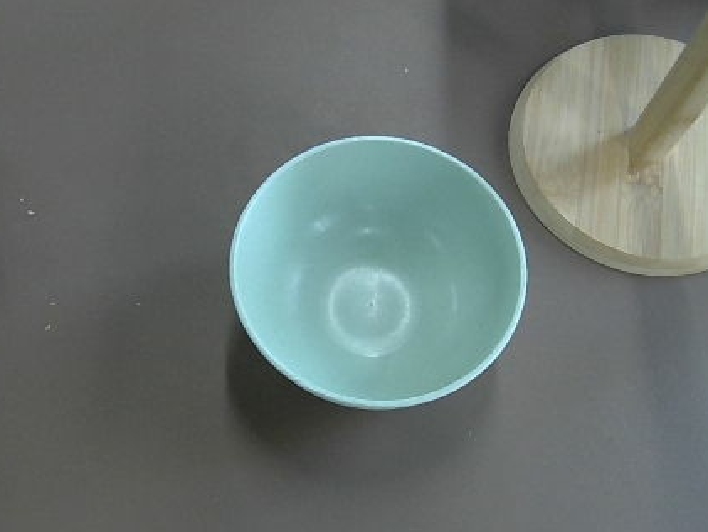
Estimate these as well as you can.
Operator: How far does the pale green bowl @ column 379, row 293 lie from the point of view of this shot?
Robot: Approximately 39.5 centimetres
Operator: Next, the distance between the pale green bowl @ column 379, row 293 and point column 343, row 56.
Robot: Approximately 15.7 centimetres
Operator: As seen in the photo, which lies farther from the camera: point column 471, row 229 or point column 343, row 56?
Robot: Point column 343, row 56
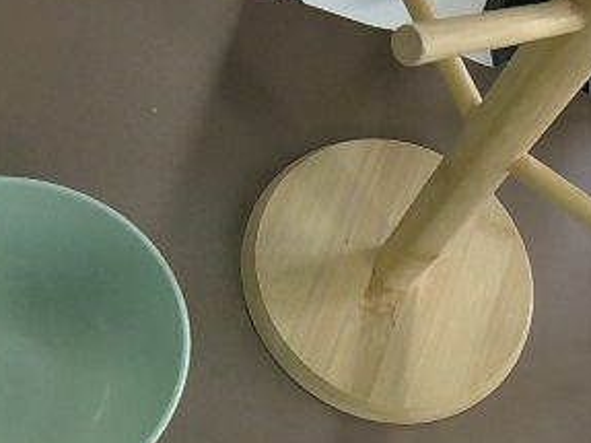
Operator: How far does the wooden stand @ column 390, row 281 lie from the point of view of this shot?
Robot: Approximately 45.0 centimetres
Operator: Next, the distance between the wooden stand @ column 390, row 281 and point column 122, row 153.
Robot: Approximately 14.2 centimetres
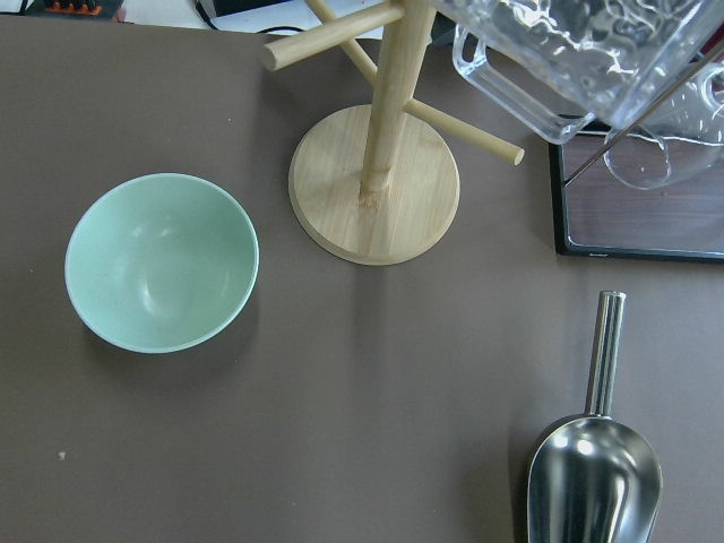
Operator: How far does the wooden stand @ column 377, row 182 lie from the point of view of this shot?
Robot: Approximately 43.1 centimetres
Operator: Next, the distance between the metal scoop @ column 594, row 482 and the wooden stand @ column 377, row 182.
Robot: Approximately 27.9 centimetres
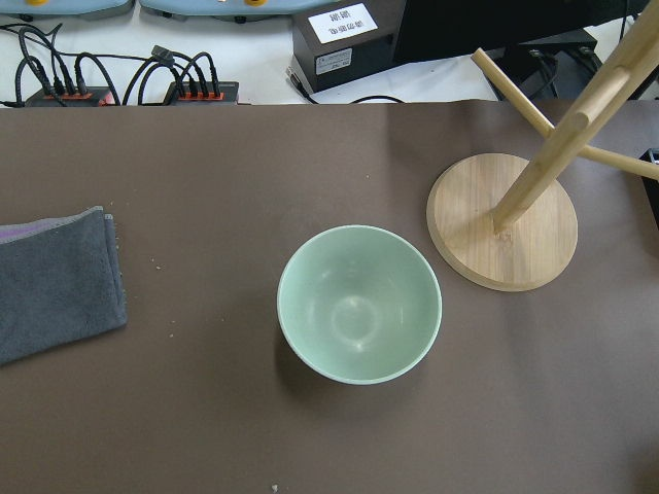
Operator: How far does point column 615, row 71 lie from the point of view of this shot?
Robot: Approximately 27.1 centimetres
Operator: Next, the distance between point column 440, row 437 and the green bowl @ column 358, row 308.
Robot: Approximately 12.8 centimetres
